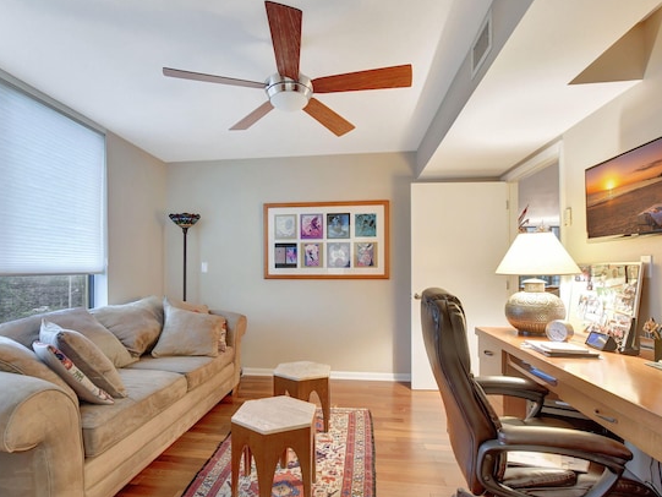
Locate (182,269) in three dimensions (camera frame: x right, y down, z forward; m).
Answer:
(-1.67, 0.24, 3.86)

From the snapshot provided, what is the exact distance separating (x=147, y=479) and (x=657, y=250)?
9.20 feet

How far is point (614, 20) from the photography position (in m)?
1.31

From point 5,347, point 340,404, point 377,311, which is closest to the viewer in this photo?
point 5,347

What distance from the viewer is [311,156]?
3811 mm

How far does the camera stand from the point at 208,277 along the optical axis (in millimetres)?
3864

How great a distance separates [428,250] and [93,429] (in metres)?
2.90

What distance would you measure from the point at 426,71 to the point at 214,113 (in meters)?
1.57

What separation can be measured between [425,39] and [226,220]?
8.83 ft

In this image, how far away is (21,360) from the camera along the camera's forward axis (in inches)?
57.8

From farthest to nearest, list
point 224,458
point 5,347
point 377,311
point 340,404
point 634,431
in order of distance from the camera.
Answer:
point 377,311, point 340,404, point 224,458, point 5,347, point 634,431

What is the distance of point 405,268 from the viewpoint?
146 inches

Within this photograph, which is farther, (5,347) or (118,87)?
(118,87)

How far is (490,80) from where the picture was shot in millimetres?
1737

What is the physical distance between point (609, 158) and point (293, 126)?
2.16 metres

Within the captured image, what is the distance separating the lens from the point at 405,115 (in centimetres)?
285

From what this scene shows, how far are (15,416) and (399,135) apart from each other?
318 cm

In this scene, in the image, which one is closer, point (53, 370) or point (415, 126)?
point (53, 370)

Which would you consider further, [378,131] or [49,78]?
[378,131]

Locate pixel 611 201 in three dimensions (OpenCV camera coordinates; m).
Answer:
(1.44, -0.24, 1.93)

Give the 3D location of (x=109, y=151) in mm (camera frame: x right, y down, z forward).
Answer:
(-1966, -859, 3005)

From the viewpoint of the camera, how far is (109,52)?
190 centimetres

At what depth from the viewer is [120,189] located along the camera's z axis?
124 inches
